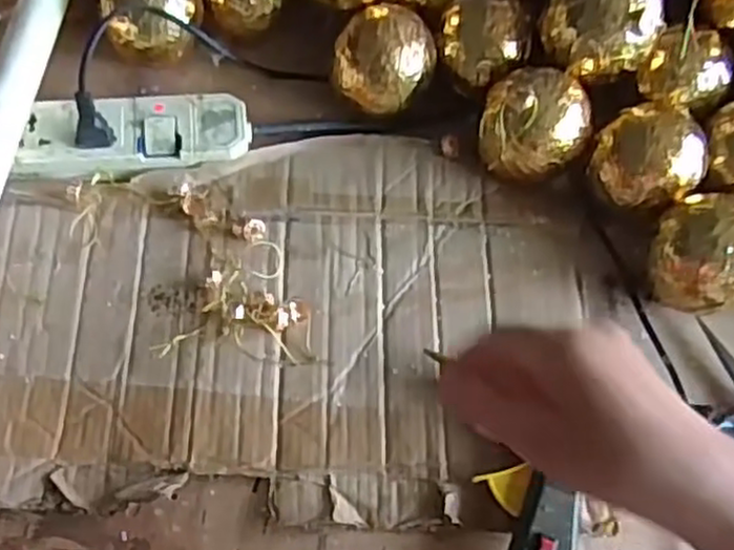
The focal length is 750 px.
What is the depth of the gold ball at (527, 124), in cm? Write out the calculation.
Edges: (478, 124), (591, 124)
Real size ≈ 7.8 cm
Size in pixels = 591 - 478 = 113 px
Depth = focal length · real size / size in pixels = 750 · 7.8 / 113 = 51.8 cm
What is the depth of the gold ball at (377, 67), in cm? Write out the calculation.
Edges: (383, 3), (383, 117)
Real size ≈ 8.2 cm
Size in pixels = 117 - 3 = 114 px
Depth = focal length · real size / size in pixels = 750 · 8.2 / 114 = 53.9 cm
